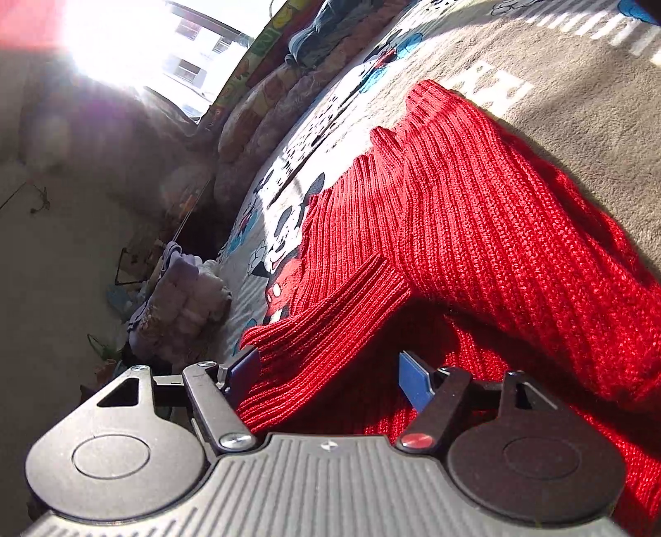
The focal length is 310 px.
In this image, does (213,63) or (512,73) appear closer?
(512,73)

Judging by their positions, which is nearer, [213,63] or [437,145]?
[437,145]

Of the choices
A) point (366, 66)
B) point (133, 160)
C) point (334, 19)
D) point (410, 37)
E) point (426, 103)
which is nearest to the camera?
point (426, 103)

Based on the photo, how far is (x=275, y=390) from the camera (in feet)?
0.648

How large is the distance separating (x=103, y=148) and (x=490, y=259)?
2290 millimetres

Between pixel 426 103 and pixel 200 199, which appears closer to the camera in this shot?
pixel 426 103

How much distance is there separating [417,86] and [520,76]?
0.395 feet

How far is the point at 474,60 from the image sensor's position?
0.803 feet

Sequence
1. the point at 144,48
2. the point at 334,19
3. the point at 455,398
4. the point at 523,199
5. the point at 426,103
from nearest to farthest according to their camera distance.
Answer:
the point at 455,398 < the point at 523,199 < the point at 426,103 < the point at 334,19 < the point at 144,48

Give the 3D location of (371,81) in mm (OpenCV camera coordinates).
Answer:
(90, -394, 522)

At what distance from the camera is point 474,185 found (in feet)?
0.431

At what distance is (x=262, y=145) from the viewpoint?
1.221 meters

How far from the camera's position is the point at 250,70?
1.328 m

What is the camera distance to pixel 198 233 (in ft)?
5.390

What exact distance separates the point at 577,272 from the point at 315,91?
1.193 metres

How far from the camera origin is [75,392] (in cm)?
116.6

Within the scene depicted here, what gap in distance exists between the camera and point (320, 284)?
0.261 metres

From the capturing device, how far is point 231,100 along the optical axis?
144.3 cm

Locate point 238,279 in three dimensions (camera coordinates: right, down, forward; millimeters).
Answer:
(-178, 2, 609)

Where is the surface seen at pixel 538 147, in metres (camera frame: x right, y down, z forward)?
(0.131, -0.081, 0.144)

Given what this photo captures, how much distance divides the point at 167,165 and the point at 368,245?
1.944 metres

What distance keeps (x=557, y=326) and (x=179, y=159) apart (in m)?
2.040

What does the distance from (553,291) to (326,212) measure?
0.274 meters
